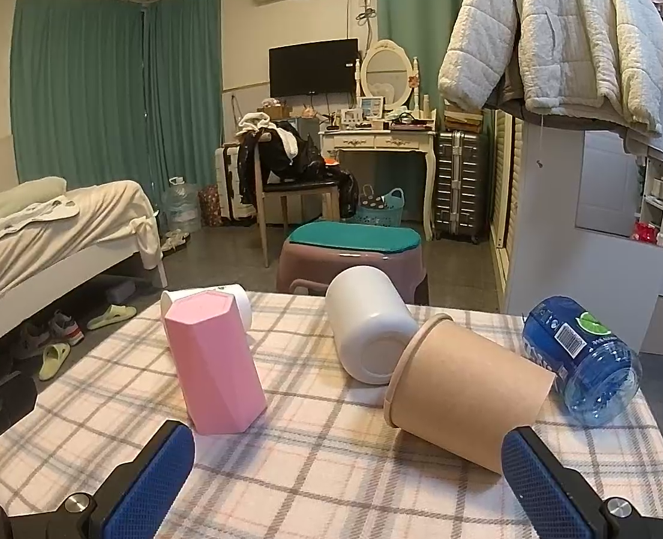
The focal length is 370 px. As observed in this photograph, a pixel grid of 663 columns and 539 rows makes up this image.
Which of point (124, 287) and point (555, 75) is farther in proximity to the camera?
point (124, 287)

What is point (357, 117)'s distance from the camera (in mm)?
2499

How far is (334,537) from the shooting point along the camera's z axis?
0.169 m

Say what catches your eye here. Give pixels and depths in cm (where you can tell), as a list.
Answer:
- plain white cup (371,324): 27.9 cm
- plaid tablecloth (325,515): 18.3 cm
- pink hexagonal cup (216,364): 23.6 cm
- white flowered cup (236,302)
- blue water bottle (583,359)
- brown paper cup (463,392): 19.1 cm

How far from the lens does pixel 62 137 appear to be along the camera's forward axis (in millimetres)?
2438

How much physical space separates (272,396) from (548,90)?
92.3 cm

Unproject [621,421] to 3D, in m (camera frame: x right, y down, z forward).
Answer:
(0.241, 0.117, 0.216)

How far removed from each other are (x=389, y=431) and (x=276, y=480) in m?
0.089

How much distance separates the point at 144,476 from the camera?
0.071 metres

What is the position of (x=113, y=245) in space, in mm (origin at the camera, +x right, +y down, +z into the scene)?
(-1004, -141, 1494)

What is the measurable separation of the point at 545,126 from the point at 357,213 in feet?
3.722

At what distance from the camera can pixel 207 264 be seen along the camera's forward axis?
2.170 metres

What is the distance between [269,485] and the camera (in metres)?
0.207

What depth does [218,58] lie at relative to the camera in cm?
294.5

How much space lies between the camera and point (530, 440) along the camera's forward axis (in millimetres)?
83

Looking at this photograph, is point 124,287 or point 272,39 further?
point 272,39

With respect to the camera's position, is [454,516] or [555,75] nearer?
[454,516]

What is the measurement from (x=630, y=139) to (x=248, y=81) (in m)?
2.909
